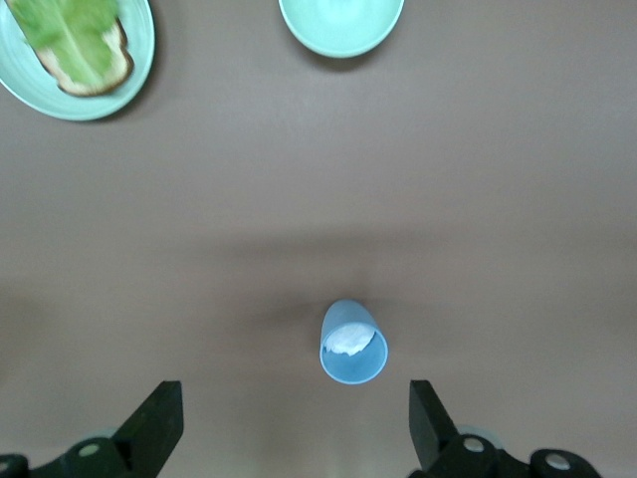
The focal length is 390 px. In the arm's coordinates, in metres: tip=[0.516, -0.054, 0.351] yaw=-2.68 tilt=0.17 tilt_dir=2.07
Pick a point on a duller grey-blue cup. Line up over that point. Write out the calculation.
Duller grey-blue cup: pixel (352, 344)
Spot straight below the gripper: (311, 220)
Error right in the image ≈ 0.050 m
Error up in the image ≈ -0.157 m
Image right, in the arm's axes = (cos(yaw), sin(yaw)) = (cos(-2.68), sin(-2.68)) = (-0.895, -0.445)
Image up, in the arm's axes = (-sin(yaw), cos(yaw)) = (0.445, -0.895)
Move = error right × image right + error up × image up = 0.050 × (-0.895, -0.445) + (-0.157) × (0.445, -0.895) = (-0.115, 0.118) m
Target = tip + move = (0.516, -0.054) + (-0.115, 0.118) = (0.401, 0.064) m
Length of the move = √((-0.115)² + 0.118²) = 0.165 m
Already lined up (within 0.02 m)? 0.165 ≥ 0.02, so no
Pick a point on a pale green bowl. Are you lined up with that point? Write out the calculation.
Pale green bowl: pixel (340, 19)
Spot straight below the gripper: (311, 220)
Error right in the image ≈ 0.040 m
Error up in the image ≈ 0.242 m
Image right, in the arm's axes = (cos(yaw), sin(yaw)) = (cos(-2.68), sin(-2.68)) = (-0.895, -0.445)
Image up, in the arm's axes = (-sin(yaw), cos(yaw)) = (0.445, -0.895)
Move = error right × image right + error up × image up = 0.040 × (-0.895, -0.445) + 0.242 × (0.445, -0.895) = (0.072, -0.234) m
Target = tip + move = (0.516, -0.054) + (0.072, -0.234) = (0.588, -0.288) m
Length of the move = √(0.072² + (-0.234)²) = 0.245 m
Lined up (within 0.02 m)? 0.245 ≥ 0.02, so no
